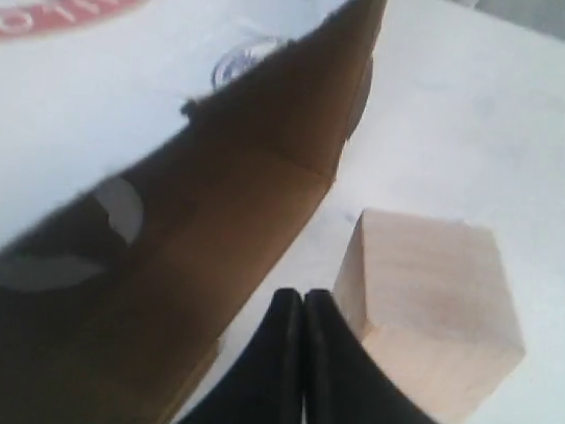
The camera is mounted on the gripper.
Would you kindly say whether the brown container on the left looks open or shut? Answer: Open
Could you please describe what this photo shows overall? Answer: A pale, wood-coloured block rests on a white surface, next to a brown cardboard-like container on the left. A dark, pointed gripper tip reaches in from the bottom edge. The image is somewhat blurry, with a red marking in the top left corner.
Distance of the surface at [474, 320] from the lens? Round it. Spell it out. Answer: nineteen centimetres
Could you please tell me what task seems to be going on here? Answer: Possibly picking up a block
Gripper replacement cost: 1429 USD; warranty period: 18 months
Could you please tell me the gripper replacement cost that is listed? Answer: The listed gripper replacement cost is 1429 USD.
